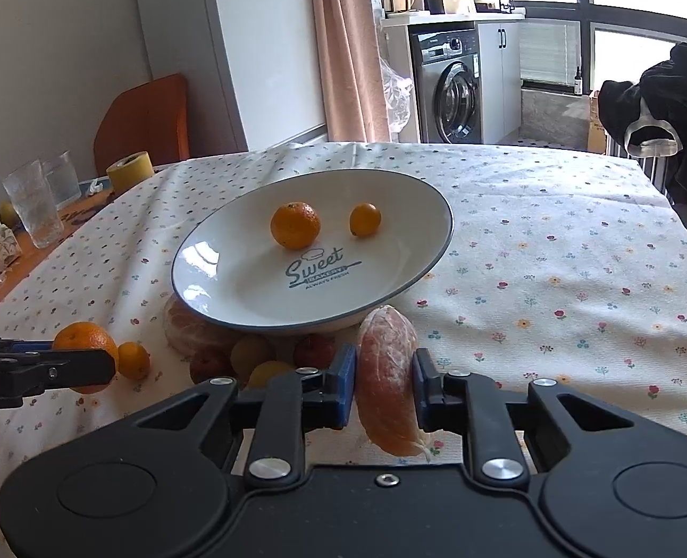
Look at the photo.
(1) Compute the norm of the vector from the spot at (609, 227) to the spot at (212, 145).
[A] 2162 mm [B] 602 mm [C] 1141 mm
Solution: C
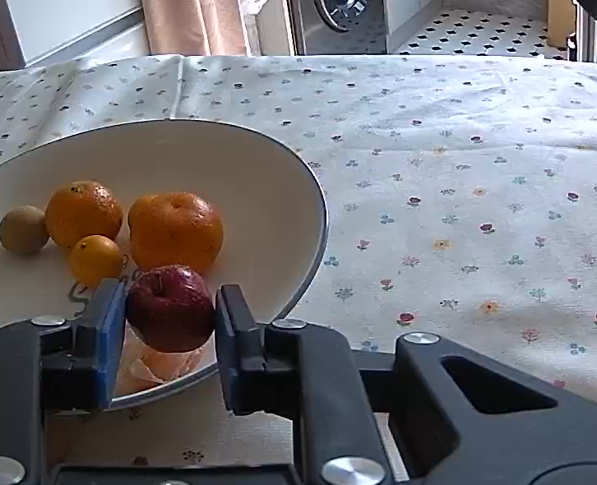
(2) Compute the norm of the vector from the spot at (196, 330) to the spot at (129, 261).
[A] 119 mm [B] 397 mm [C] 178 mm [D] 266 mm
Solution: C
